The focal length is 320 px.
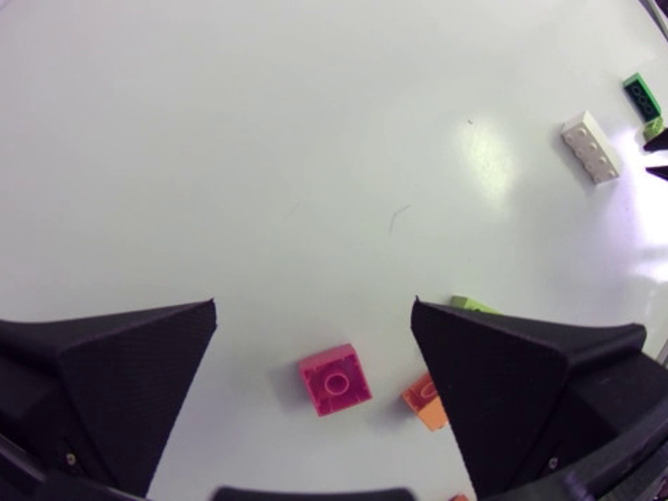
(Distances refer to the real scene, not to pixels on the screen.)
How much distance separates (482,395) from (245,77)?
21.9cm

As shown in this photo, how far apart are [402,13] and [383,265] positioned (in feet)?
0.672

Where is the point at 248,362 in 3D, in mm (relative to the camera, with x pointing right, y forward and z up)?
(-51, 178, -68)

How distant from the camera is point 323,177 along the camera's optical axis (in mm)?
188

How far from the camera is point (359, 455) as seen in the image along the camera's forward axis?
0.596ft

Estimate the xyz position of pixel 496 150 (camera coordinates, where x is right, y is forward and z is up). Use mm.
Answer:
(120, 203, 70)

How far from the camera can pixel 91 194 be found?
17.2 cm

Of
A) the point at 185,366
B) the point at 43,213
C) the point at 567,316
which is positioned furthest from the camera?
the point at 567,316

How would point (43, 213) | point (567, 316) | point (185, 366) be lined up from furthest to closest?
point (567, 316) → point (43, 213) → point (185, 366)

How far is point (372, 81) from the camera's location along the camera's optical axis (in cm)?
19.6

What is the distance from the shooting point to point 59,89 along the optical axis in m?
0.170

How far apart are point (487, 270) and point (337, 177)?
118 mm

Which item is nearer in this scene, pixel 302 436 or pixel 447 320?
pixel 447 320

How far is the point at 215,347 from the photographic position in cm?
17.7

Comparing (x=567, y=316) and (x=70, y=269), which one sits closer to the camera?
(x=70, y=269)

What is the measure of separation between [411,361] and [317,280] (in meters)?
0.079

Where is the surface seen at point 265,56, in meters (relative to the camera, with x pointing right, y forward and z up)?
(-0.047, 0.189, 0.136)

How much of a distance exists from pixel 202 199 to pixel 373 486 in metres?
0.231

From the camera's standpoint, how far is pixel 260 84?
0.188 meters

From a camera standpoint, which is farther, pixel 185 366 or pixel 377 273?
pixel 377 273

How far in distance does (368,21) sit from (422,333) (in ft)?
0.740

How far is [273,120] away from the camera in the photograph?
187 millimetres

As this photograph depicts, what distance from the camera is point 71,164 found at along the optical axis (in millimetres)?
170
